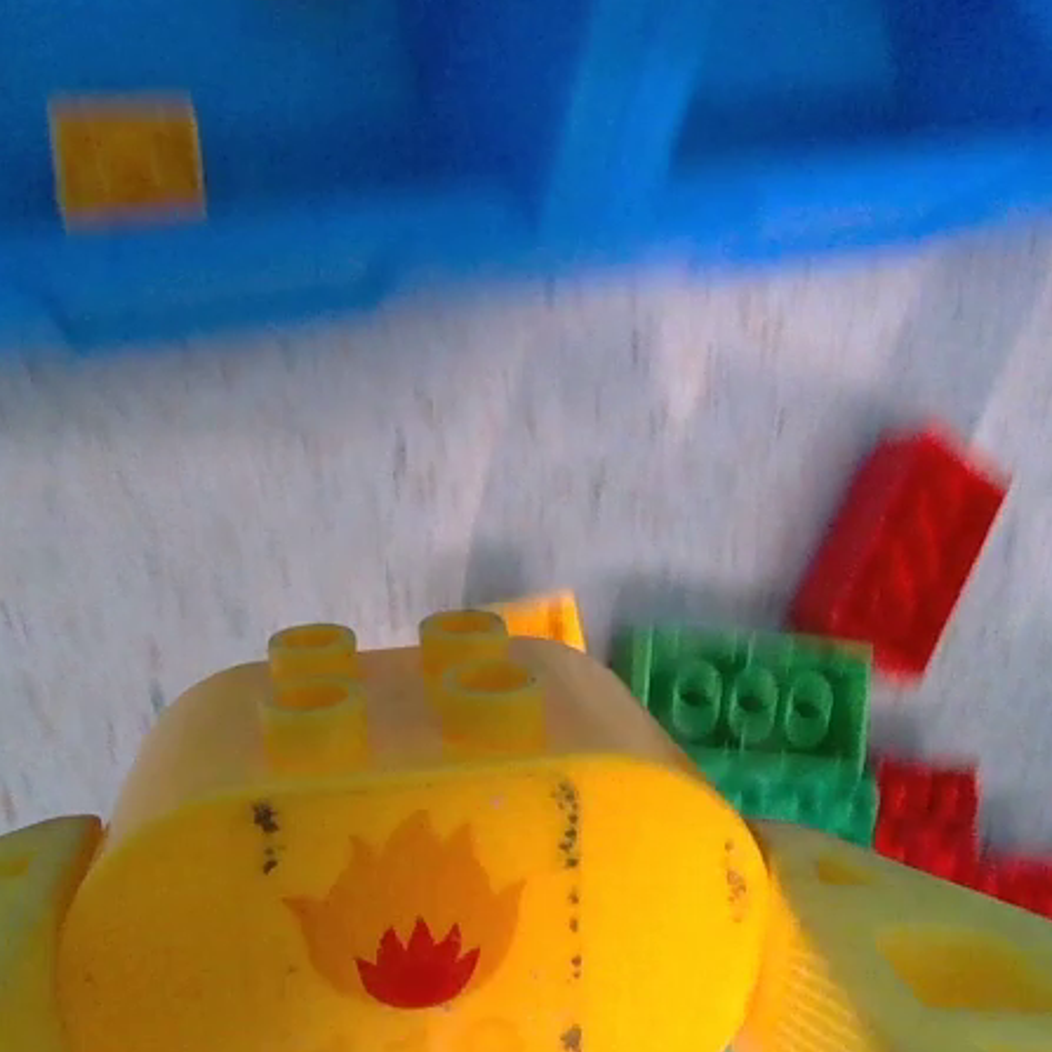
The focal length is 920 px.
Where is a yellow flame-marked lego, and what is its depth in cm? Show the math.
Location: (460, 921)
Edge pixels: (97, 860), (758, 860)
Apparent span = 758 - 97 = 661 px
Real span ~ 5.1 cm
Distance = focal length * real span / apparent span = 920 * 5.1 / 661 = 7.1 cm
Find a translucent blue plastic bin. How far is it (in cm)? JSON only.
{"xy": [408, 132], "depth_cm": 24.0}
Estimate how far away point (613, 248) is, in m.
0.199
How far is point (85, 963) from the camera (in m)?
0.068
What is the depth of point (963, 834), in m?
0.243
